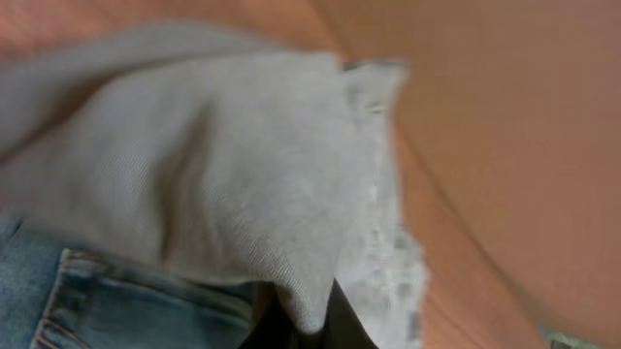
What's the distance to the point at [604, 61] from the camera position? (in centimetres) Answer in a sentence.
Relative to the camera, the point at [604, 61] sits at a depth of 23.9 centimetres.

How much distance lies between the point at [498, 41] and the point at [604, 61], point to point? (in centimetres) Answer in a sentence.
As the crow flies, the point at [498, 41] to the point at [604, 61] is 7.5 centimetres.

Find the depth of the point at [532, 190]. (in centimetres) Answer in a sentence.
In this image, the depth of the point at [532, 190] is roughly 39.3 centimetres.

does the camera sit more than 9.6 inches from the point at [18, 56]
no

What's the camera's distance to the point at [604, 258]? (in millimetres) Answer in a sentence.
The point at [604, 258] has a depth from the camera of 435 millimetres.

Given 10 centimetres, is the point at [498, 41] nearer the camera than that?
no

